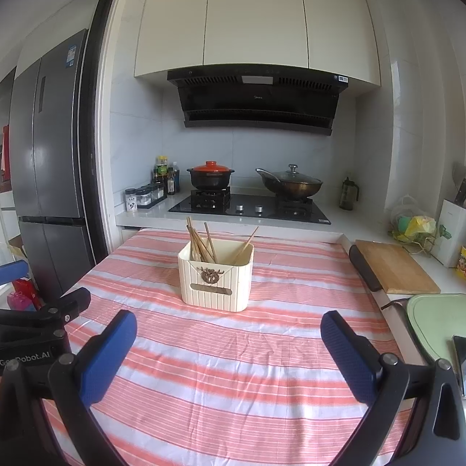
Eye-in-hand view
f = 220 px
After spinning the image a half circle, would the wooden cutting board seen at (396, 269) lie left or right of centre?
Left

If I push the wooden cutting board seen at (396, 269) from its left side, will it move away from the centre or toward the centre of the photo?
Away from the centre

